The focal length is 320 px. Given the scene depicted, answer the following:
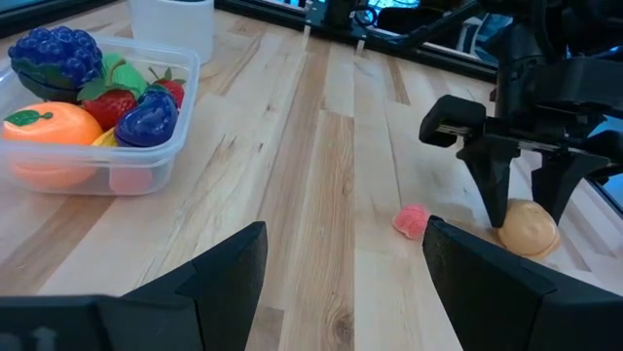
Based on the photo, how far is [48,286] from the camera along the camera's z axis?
0.558 ft

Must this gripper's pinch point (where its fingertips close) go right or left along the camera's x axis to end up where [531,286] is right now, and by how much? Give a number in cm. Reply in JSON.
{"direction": "right", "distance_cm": 3.2}

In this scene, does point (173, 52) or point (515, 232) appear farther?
point (173, 52)

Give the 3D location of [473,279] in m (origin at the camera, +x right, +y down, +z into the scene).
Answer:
(0.039, 0.025, 0.078)

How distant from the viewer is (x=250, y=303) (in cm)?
8.8

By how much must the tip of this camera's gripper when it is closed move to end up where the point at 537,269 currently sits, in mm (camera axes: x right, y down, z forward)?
(39, 1, -41)

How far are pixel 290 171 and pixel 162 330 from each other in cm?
24.5

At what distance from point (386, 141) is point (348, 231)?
157 mm

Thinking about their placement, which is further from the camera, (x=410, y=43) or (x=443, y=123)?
(x=410, y=43)

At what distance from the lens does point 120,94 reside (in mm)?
224

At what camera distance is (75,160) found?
0.586 feet

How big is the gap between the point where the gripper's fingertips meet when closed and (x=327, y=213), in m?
0.152

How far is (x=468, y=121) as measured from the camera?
0.268m

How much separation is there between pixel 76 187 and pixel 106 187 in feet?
0.057

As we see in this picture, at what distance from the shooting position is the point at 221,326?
2.71 inches

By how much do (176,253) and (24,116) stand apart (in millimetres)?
125

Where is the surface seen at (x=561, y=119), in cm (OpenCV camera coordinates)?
(20.2, -4.9, 25.6)

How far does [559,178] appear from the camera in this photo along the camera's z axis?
27.2 cm

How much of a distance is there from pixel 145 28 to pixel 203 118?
144 mm

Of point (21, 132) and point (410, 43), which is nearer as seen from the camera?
point (21, 132)

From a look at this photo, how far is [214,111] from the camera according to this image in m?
0.335

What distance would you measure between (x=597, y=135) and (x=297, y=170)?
269 millimetres

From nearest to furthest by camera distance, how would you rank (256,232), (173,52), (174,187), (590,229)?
(256,232) → (174,187) → (173,52) → (590,229)

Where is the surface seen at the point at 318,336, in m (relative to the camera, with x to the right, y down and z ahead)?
(0.002, 0.093, 0.184)

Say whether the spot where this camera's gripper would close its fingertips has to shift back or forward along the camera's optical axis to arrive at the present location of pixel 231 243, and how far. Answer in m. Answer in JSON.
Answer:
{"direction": "back", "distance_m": 0.023}

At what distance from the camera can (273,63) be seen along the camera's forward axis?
1.522 ft

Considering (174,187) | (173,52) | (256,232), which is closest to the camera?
(256,232)
